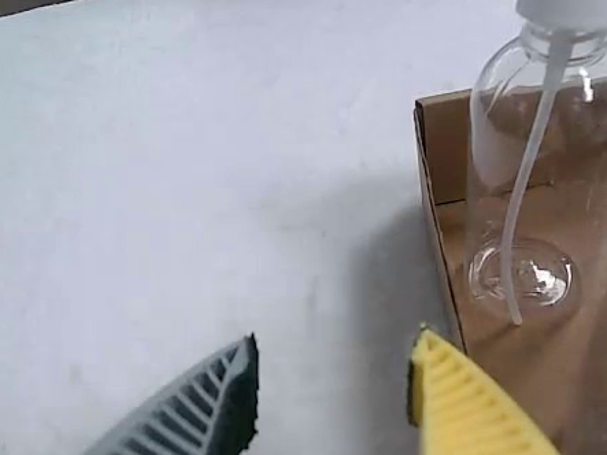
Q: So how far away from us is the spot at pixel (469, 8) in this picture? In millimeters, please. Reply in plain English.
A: Roughly 432 millimetres from the viewpoint.
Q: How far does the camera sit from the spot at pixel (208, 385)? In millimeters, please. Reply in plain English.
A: The depth is 115 millimetres.
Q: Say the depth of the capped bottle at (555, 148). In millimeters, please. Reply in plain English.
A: Close to 191 millimetres.
